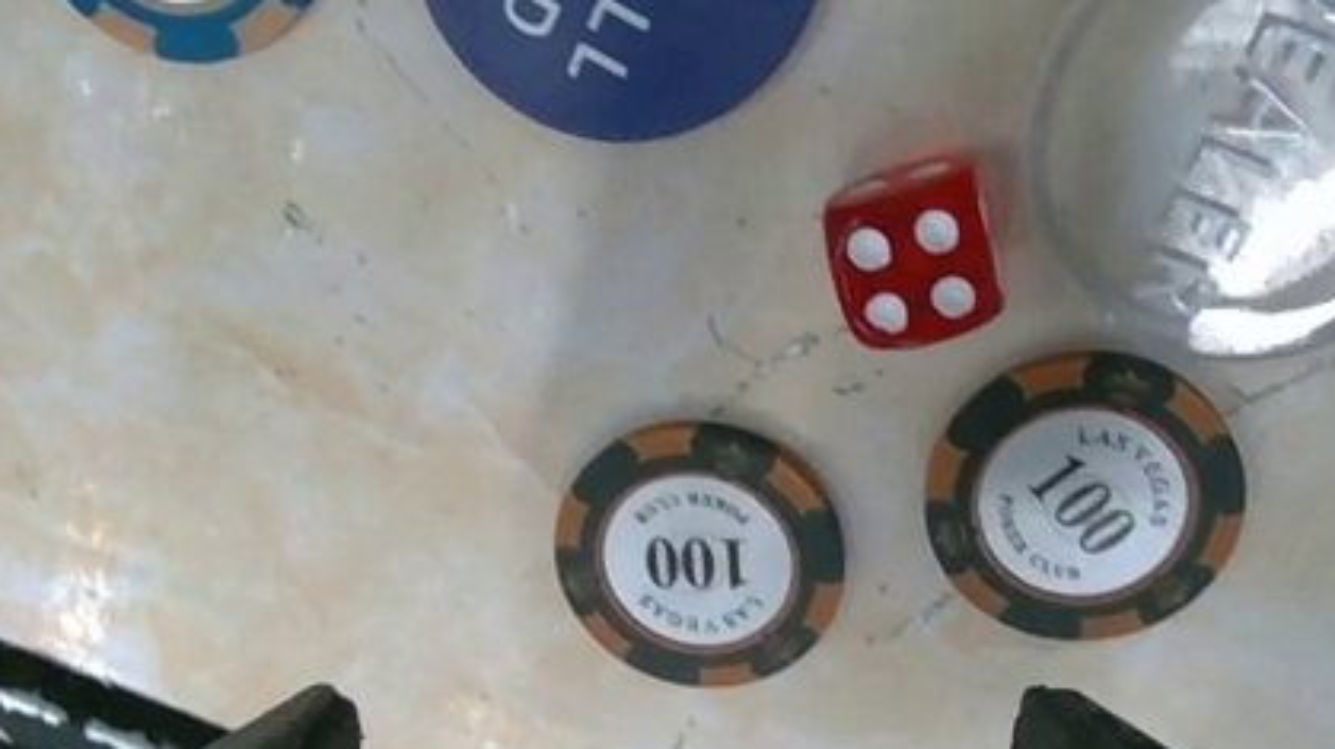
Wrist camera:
The range from the camera to the red die at (903, 221) is 5.9 inches.
The width across the red die at (903, 221) works out to 0.7 inches.
